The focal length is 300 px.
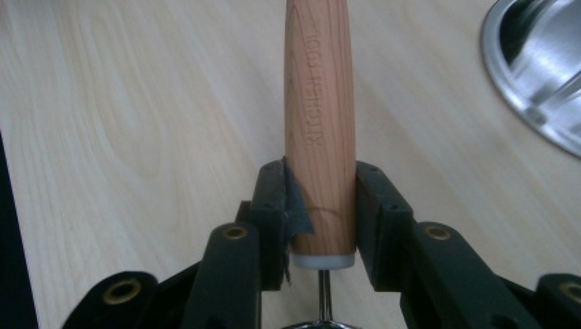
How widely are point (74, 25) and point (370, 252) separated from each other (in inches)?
8.54

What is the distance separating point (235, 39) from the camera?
181mm

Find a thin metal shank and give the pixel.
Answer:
[322, 291]

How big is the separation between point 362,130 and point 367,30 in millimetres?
71

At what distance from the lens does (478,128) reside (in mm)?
160

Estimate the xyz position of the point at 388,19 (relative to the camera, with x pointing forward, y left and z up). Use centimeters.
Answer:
(18.8, -6.2, 9.2)

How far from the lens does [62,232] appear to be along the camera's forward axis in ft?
0.45

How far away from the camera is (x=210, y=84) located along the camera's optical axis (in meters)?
0.17

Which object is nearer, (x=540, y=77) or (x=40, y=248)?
(x=40, y=248)

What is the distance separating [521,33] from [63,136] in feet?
0.88

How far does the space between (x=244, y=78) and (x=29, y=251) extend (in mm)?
133

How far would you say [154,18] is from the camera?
18.6 centimetres

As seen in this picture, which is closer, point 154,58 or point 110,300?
point 110,300

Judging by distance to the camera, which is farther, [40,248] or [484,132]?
[484,132]

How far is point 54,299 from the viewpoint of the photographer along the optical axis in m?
0.13

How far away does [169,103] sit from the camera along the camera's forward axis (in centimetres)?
16.3

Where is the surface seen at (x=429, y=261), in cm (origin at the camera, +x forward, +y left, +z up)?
(5.9, -2.8, -1.9)

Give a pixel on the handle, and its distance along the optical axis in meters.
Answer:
(322, 82), 0.087 meters

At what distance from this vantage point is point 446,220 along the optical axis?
14.2 centimetres
